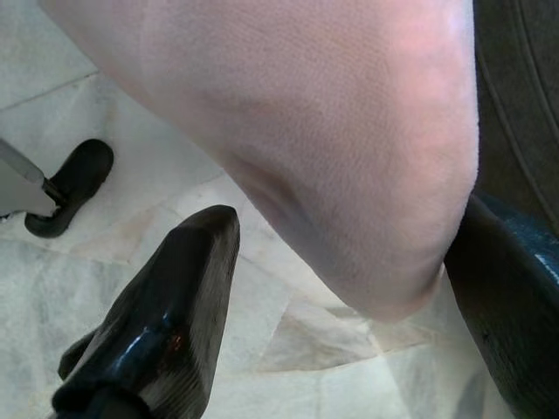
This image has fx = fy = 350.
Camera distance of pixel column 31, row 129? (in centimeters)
60.0 centimeters

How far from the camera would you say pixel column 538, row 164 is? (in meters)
0.338 meters

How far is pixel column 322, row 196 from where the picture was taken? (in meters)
0.070 meters

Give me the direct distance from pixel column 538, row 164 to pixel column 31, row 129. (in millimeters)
736 millimeters

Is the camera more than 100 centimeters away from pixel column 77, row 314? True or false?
false

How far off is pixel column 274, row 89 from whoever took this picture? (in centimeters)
6.1 centimeters

